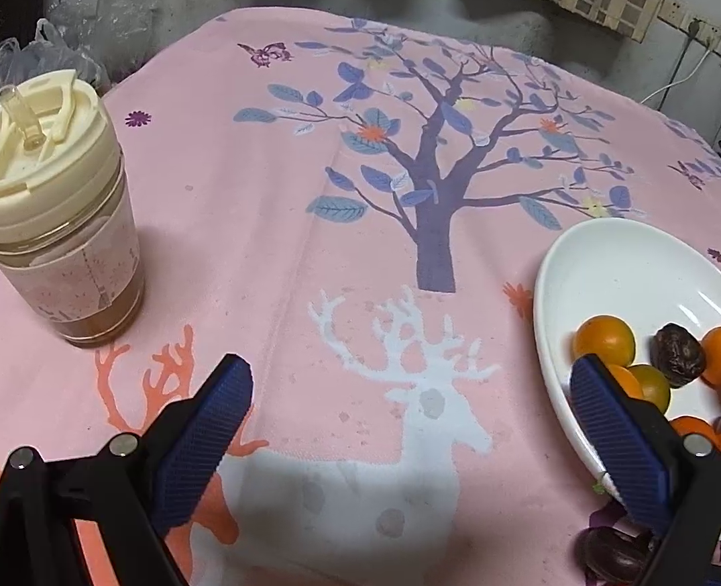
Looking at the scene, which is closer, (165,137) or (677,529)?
(677,529)

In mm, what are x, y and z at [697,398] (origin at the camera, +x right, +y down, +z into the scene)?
(234, 84, 214)

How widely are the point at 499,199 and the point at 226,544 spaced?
0.311 m

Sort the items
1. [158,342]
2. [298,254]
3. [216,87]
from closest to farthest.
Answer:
[158,342] → [298,254] → [216,87]

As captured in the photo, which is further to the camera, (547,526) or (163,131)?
(163,131)

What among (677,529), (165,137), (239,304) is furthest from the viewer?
(165,137)

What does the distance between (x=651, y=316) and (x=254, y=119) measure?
368 millimetres

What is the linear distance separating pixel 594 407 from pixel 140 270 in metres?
0.221

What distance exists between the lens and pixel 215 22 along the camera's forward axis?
0.469 metres

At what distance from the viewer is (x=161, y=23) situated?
3.020 ft

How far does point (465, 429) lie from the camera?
0.654ft

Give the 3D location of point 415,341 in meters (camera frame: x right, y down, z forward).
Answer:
(0.030, 0.027, 0.229)

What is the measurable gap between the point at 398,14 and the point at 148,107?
0.823m

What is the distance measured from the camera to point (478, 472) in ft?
0.609

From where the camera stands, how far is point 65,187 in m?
0.123

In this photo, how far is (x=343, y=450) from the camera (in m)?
0.185

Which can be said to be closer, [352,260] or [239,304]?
[239,304]

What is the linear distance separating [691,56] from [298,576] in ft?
4.676

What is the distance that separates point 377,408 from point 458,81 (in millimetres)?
424

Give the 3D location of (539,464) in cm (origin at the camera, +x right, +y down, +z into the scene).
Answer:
(9.1, 9.3, 19.0)

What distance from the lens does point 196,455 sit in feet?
0.268

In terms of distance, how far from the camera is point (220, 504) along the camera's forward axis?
15.9 cm

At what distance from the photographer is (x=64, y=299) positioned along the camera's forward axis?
0.153 meters
